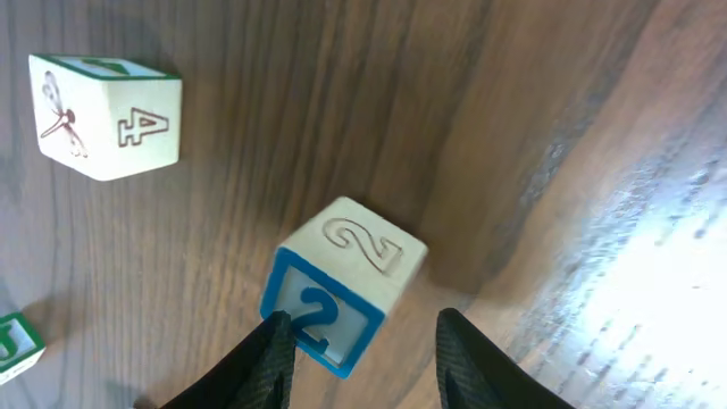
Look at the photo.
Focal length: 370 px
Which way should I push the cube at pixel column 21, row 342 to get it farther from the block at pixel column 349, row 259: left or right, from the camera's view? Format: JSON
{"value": "left"}

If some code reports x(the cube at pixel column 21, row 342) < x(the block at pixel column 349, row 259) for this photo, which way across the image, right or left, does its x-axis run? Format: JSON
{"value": "right"}

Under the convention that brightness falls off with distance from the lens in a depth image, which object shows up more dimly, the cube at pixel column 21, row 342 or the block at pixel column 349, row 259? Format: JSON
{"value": "the cube"}

